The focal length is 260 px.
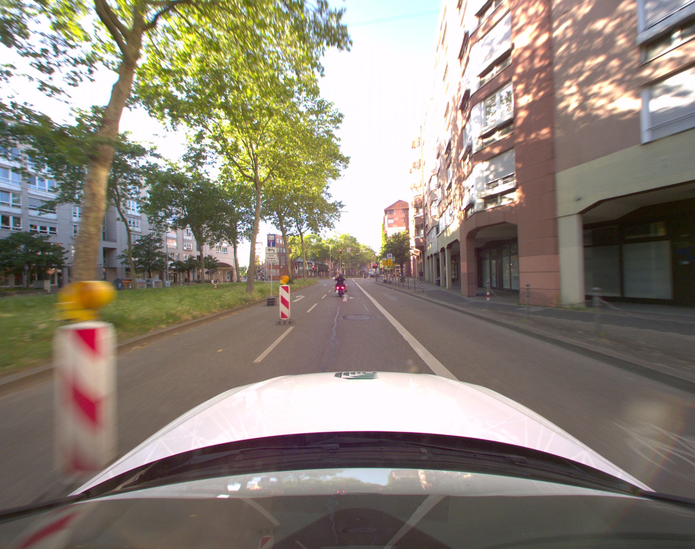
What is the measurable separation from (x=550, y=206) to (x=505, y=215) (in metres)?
1.69

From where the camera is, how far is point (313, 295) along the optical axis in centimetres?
1946

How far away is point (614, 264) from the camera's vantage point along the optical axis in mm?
9789

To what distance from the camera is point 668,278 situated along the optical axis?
8.57 meters

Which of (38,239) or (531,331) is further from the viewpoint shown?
(38,239)

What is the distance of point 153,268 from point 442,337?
48455 millimetres

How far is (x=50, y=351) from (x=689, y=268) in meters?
16.4

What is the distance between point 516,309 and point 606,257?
14.5 feet

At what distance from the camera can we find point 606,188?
7815 millimetres

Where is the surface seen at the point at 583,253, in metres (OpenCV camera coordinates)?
(9.48, -0.80, 10.65)

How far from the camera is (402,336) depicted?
6437mm

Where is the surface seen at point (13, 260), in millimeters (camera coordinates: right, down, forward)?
(-33034, -1211, 25359)

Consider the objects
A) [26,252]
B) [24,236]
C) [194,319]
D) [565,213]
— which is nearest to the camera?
[194,319]

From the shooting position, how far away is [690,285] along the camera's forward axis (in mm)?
8110

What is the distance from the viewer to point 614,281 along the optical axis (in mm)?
9789

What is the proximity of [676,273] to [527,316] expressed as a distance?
5.69 metres

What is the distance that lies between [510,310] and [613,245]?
4866 mm

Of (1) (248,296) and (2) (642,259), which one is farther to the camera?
(1) (248,296)

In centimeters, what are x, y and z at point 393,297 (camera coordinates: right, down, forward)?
(273, 158, 1727)

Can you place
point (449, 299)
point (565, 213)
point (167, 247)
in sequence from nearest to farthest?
point (565, 213) < point (449, 299) < point (167, 247)

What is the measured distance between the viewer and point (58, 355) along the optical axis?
178 inches

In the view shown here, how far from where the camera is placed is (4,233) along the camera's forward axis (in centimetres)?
2959

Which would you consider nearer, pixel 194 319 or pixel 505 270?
pixel 194 319
